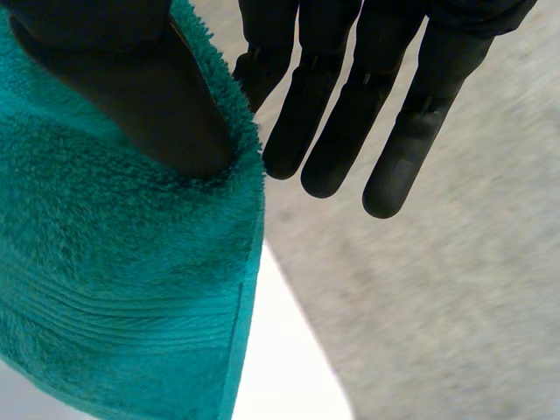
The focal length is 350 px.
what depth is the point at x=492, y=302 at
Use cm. 59.7cm from the camera.
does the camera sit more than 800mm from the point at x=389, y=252 No
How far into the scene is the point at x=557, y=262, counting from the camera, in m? Depth: 0.556m.
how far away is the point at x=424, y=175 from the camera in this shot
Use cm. Approximately 62.9cm.
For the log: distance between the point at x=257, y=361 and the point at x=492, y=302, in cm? I'd say 41.8cm.
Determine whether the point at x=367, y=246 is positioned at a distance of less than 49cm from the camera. No
